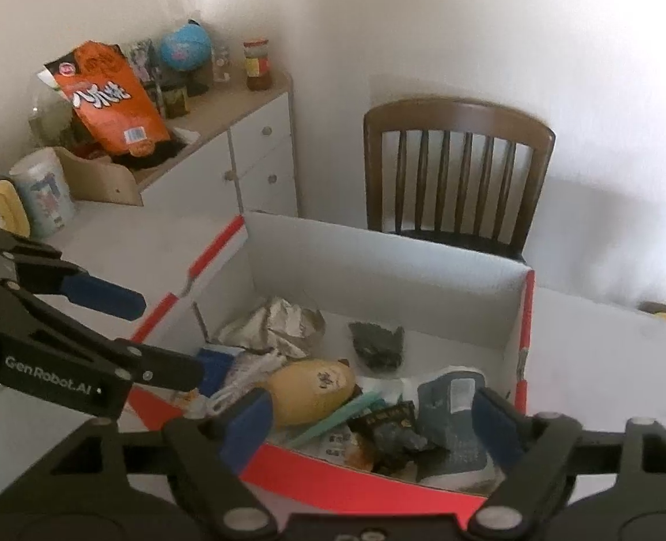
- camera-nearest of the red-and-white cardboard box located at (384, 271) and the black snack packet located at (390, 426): The black snack packet
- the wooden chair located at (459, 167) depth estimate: 102 cm
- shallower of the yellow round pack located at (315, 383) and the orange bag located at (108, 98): The yellow round pack
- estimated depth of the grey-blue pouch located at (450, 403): 30 cm
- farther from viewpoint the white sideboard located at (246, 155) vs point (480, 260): The white sideboard located at (246, 155)
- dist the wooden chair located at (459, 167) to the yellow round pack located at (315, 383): 86 cm
